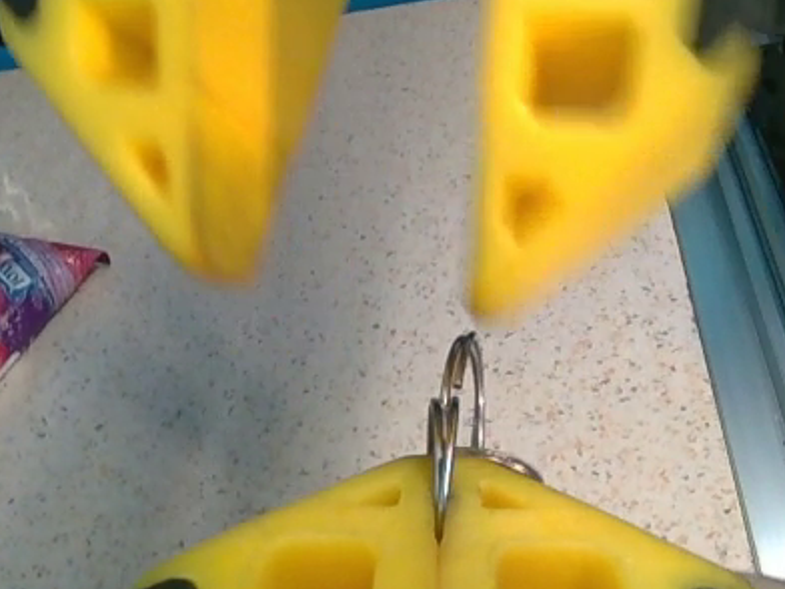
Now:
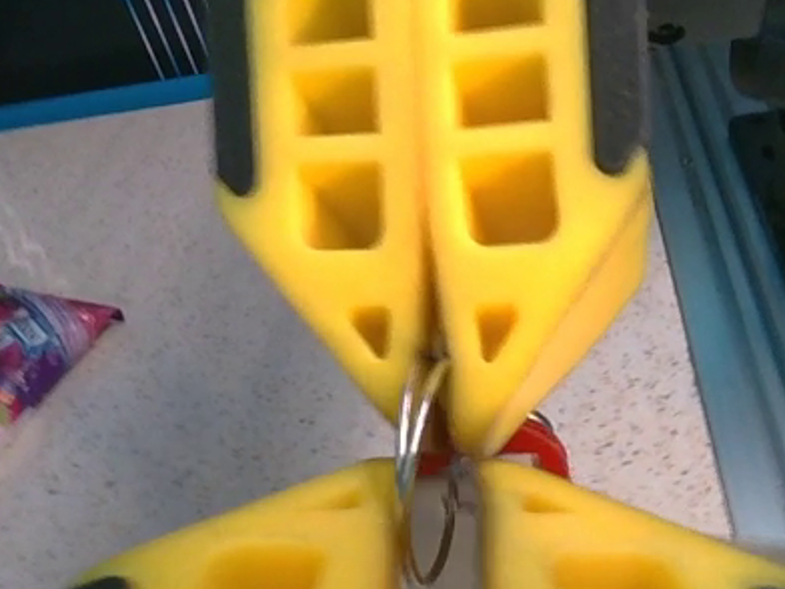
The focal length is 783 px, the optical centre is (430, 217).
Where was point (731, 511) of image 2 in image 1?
[730, 446]
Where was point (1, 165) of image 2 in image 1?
out of view
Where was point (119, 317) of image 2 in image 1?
[105, 260]
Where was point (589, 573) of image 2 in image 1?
on the gripper
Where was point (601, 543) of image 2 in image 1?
on the gripper
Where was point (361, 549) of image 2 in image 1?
on the gripper
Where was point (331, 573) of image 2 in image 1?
on the gripper
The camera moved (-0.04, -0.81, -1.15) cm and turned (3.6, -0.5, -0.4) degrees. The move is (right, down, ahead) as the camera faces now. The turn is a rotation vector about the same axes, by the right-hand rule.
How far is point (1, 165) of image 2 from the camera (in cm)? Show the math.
In image 1: out of view, so can't triangulate
Depth by eye ≈ 68.2 cm
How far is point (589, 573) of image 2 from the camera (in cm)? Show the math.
In image 1: it moves with the camera, so can't triangulate
Depth by eye ≈ 7.2 cm
